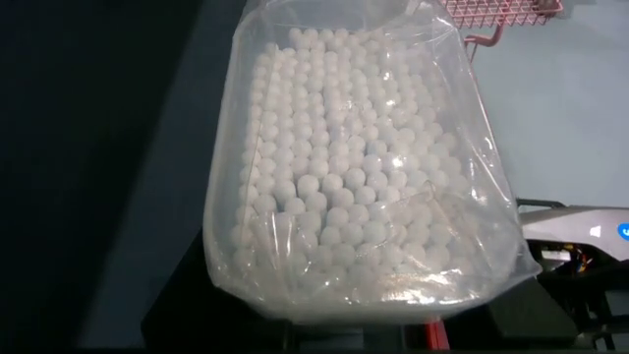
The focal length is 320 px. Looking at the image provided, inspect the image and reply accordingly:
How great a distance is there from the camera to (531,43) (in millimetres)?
1557

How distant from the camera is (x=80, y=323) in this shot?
0.149m

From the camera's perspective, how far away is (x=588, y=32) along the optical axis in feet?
5.139

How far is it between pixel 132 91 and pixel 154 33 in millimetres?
57

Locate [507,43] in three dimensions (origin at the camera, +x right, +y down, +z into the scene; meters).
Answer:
(0.950, -0.679, 1.569)

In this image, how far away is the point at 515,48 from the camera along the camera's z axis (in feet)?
5.081

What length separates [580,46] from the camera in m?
1.516

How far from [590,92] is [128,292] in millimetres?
1788

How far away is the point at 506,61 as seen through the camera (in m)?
1.503

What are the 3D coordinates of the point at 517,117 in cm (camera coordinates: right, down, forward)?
(83.5, -26.7, 131.5)

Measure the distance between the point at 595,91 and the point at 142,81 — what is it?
1758mm

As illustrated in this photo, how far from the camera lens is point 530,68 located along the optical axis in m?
1.464

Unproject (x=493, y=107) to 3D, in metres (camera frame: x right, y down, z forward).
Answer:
(0.760, -0.316, 1.355)

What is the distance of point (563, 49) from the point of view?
4.977 ft

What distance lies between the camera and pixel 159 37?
23.7 centimetres
